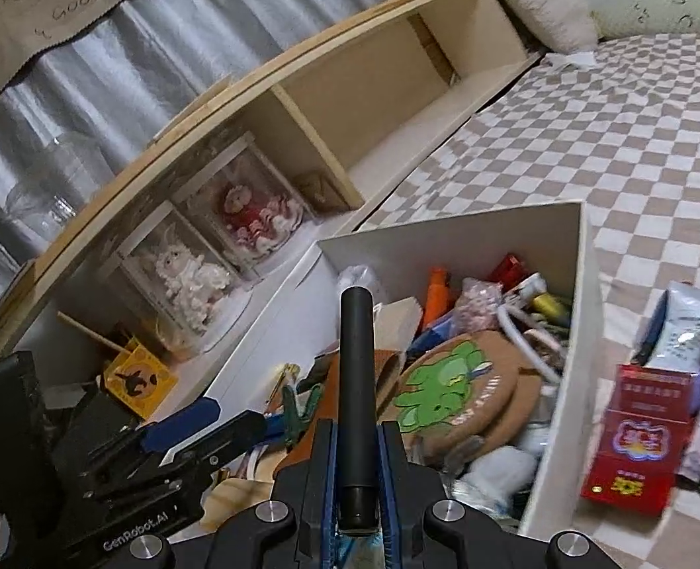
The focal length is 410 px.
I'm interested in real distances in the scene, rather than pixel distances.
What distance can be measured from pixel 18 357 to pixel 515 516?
25.9 centimetres

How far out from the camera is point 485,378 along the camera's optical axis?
209 mm

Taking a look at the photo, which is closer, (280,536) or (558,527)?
(280,536)

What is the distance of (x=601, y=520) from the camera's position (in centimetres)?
18.2

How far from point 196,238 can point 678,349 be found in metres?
0.647

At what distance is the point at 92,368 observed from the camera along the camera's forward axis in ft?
2.186

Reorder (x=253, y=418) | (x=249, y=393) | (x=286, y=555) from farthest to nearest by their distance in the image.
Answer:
1. (x=249, y=393)
2. (x=253, y=418)
3. (x=286, y=555)

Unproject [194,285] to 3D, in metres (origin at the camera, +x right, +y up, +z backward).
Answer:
(-0.246, 0.002, -0.616)

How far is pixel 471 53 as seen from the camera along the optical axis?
3.281 ft

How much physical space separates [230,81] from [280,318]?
400 mm

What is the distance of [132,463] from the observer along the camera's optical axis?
21.2 centimetres

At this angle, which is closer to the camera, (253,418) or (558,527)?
(558,527)

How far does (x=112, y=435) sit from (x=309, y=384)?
0.427 meters

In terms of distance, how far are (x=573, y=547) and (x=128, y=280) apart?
629 millimetres

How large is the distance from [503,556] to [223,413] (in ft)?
0.971

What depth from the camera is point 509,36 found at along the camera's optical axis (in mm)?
875

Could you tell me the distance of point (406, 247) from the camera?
359mm

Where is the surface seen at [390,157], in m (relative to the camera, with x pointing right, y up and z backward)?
(0.084, 0.267, -0.825)

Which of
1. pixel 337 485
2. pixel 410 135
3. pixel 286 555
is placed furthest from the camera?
pixel 410 135

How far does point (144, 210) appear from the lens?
589mm

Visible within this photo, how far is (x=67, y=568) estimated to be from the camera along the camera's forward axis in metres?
0.112

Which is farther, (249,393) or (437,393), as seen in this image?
(249,393)

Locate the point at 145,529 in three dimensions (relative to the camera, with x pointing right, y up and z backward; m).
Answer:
(-0.089, -0.102, -0.136)
